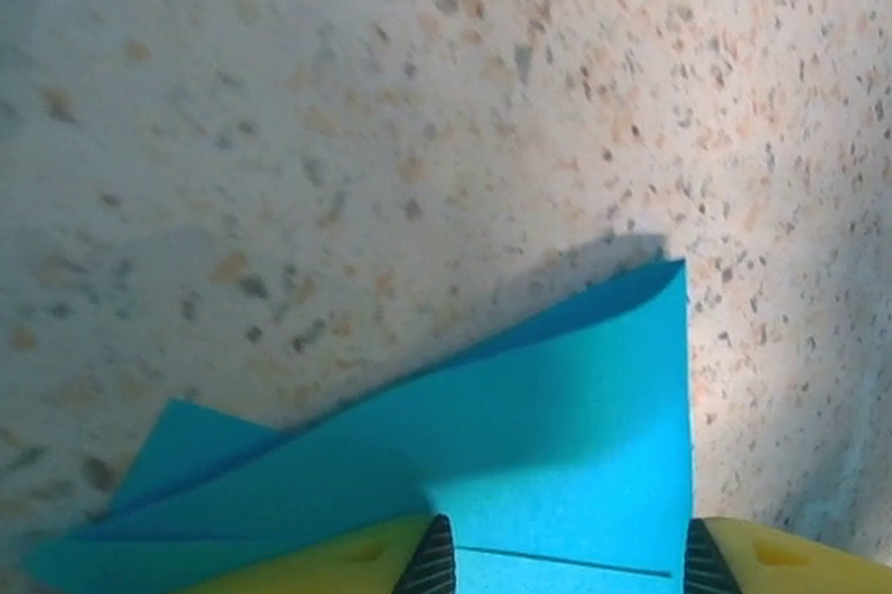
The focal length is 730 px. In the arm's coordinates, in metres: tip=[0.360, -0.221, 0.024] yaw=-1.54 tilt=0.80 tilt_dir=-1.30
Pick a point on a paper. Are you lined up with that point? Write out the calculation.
Paper: pixel (558, 419)
Going straight down, the gripper lands at: (509, 514)
Offset right in the image ≈ 0.008 m
Offset up in the image ≈ 0.013 m
Image right, in the arm's axes = (cos(yaw), sin(yaw)) = (cos(-1.54), sin(-1.54)) = (0.031, -1.000)
Image up, in the arm's axes = (-sin(yaw), cos(yaw)) = (1.000, 0.031)
Move = offset right × image right + offset up × image up = 0.008 × (0.031, -1.000) + 0.013 × (1.000, 0.031) = (0.013, -0.008) m
Goal = tip + move = (0.360, -0.221) + (0.013, -0.008) = (0.373, -0.229) m
Length of the move = √(0.013² + (-0.008)²) = 0.015 m
Lined up (within 0.02 m)? 0.015 < 0.02, so yes
